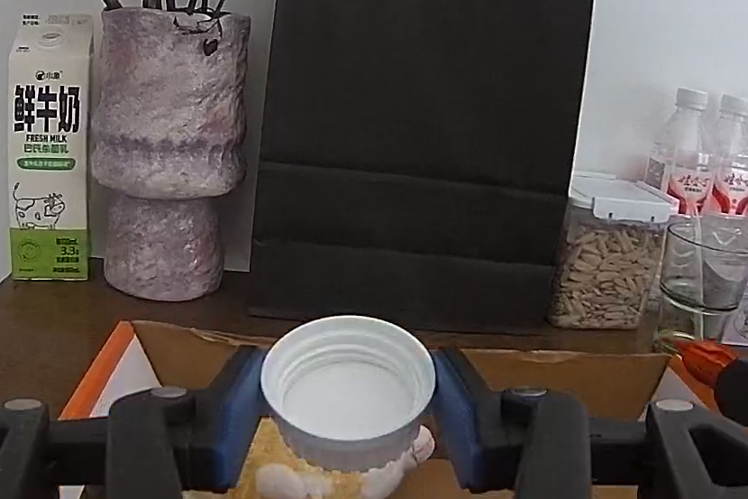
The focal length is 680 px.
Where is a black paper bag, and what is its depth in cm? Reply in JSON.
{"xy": [428, 59], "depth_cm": 52.1}
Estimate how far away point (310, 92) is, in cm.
52.1
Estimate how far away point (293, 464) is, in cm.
27.3
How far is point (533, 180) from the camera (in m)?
0.54
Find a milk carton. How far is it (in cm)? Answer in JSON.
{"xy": [48, 99], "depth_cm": 52.5}
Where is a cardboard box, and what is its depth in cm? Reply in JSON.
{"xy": [142, 356], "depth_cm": 35.4}
